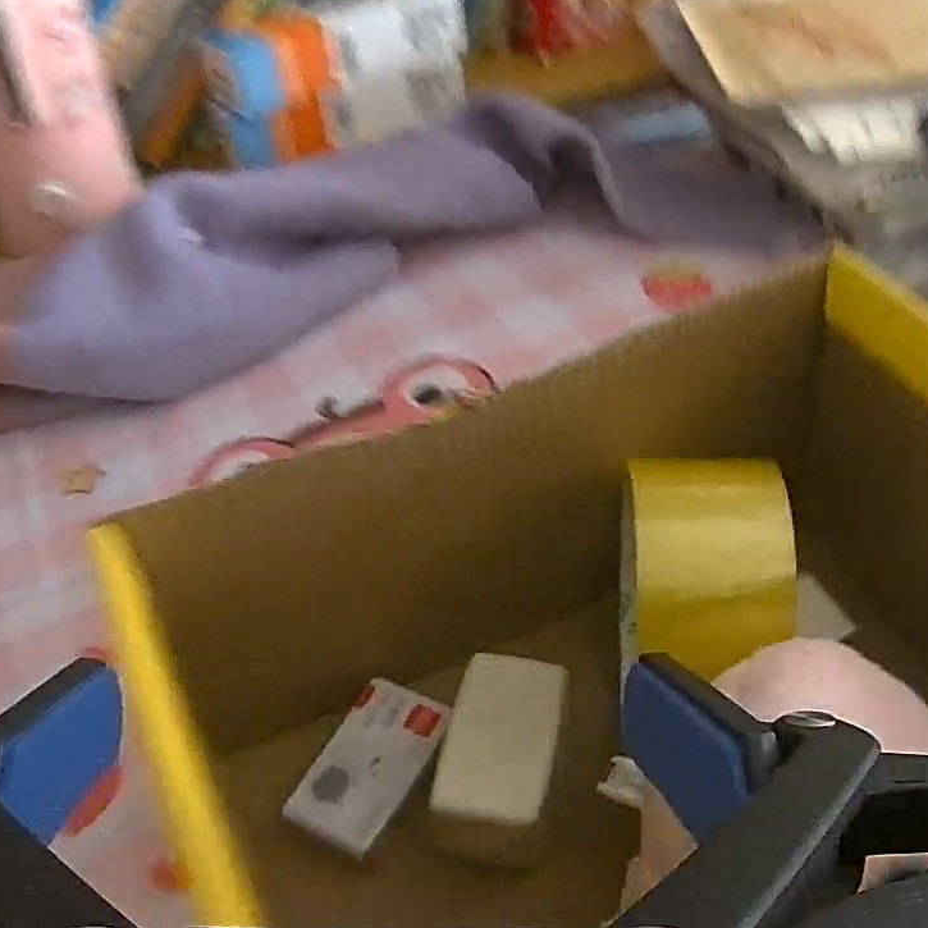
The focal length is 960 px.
Reading the image from its left edge, does the pale eraser block at x=498, y=743 come later than the pink plush toy?
Answer:
No
If the pale eraser block at x=498, y=743 rolls and bumps the pink plush toy, does the pink plush toy get pushed right or left as the camera sees it?
Answer:
Right
Would the test x > width / 2 evaluate to true for the yellow tape roll?
Answer:
Yes
